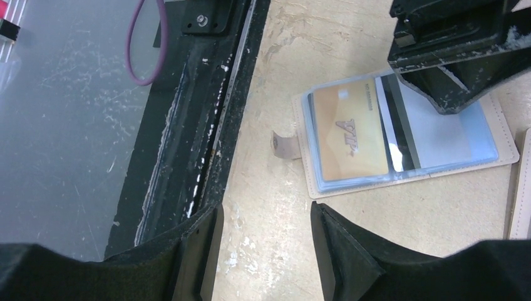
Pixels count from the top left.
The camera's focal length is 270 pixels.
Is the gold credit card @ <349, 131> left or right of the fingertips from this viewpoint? Right
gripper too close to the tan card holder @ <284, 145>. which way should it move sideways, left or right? Left
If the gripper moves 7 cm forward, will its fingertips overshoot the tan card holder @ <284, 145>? No
